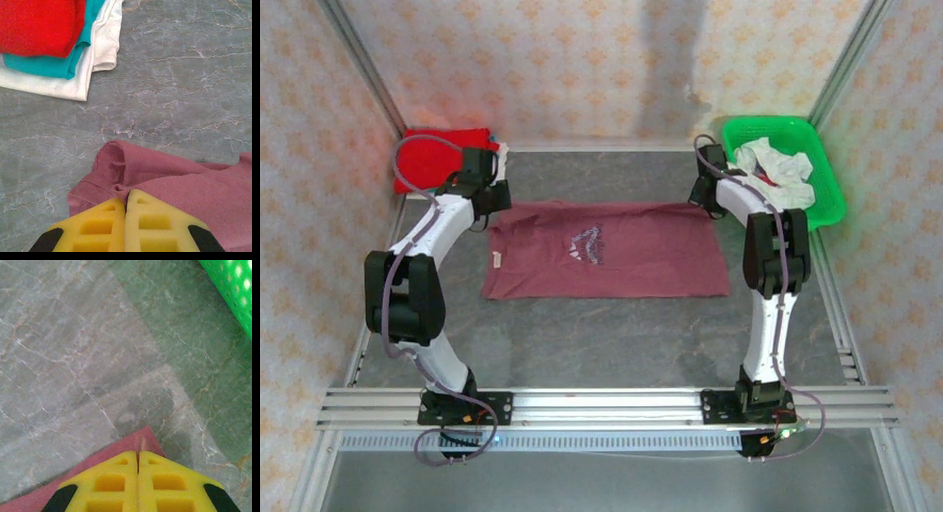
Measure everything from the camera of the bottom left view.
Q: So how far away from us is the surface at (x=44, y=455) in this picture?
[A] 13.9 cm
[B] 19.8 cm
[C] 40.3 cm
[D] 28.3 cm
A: [A]
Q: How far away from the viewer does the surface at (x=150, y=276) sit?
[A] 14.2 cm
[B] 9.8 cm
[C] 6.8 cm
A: [A]
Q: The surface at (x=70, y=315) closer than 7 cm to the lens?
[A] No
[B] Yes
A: [A]
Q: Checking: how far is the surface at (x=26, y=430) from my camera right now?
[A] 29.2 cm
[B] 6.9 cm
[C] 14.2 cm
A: [C]
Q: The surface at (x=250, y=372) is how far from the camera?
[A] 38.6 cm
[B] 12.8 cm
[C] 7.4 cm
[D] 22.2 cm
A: [B]
